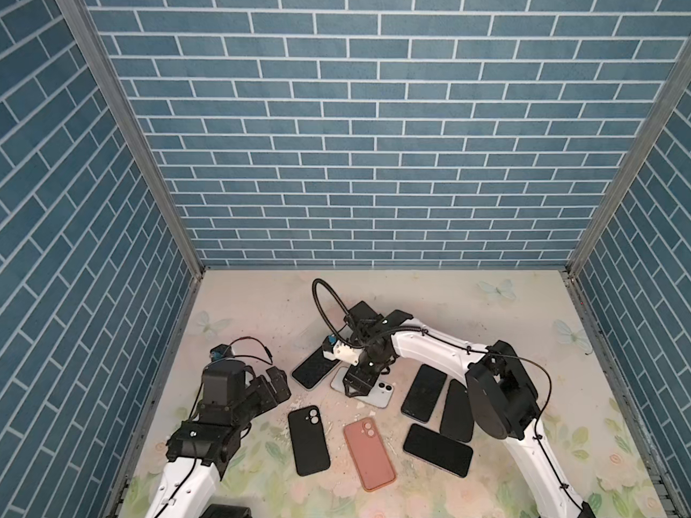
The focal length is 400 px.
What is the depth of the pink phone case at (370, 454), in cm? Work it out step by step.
True size ≈ 14.8 cm
Endpoints: (359, 421), (381, 487)
Apparent size = √((381 − 359)² + (487 − 421)²) = 70 px
Depth = focal length × true size ÷ apparent size = 400 × 14.8 ÷ 70 = 84.6 cm
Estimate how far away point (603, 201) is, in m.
1.079
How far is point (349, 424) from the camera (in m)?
0.920
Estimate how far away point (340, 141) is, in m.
0.952
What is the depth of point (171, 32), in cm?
78.2
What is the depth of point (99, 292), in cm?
81.7
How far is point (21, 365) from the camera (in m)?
0.635
